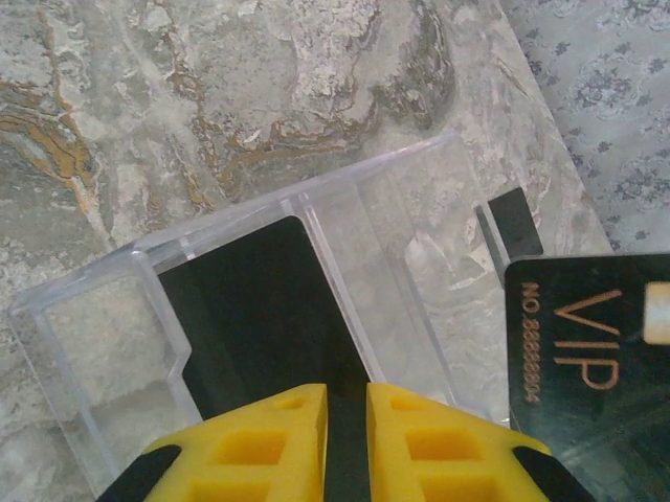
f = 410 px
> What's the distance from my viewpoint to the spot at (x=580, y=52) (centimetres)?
About 41.4 centimeters.
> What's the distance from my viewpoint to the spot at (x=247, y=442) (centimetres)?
About 7.0 centimeters.
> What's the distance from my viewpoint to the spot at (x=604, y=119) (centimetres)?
About 43.3 centimeters.
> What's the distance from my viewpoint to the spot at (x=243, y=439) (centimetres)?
About 7.0 centimeters.
